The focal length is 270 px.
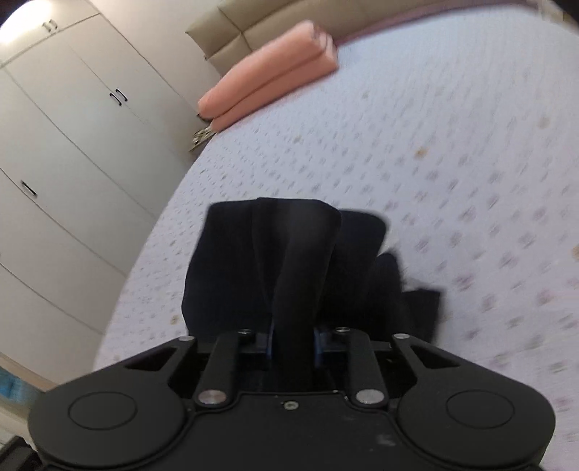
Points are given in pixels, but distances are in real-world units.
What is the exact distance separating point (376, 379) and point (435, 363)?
0.027m

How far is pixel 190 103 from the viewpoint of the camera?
1782mm

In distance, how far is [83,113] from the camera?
42.76 inches

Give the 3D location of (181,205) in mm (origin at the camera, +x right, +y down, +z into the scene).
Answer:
(-335, -144, 751)

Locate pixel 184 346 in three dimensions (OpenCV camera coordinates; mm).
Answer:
(-37, 32, 83)

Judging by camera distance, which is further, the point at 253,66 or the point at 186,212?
the point at 253,66

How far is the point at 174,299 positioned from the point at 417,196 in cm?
43.2

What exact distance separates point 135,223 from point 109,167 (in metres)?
0.387

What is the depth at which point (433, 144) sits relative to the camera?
1.077ft

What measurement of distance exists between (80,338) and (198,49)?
194.3cm

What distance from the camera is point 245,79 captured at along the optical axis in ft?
2.897

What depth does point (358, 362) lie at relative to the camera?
74 mm

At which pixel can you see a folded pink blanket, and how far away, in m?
(267, 75), 0.854 m

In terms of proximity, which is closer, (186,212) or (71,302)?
(186,212)

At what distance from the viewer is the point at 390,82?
0.516 m

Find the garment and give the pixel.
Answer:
[300, 261]

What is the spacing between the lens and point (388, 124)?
0.414m

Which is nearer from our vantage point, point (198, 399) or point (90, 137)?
point (198, 399)

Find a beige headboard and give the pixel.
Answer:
(253, 21)

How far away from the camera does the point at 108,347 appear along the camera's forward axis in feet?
1.700
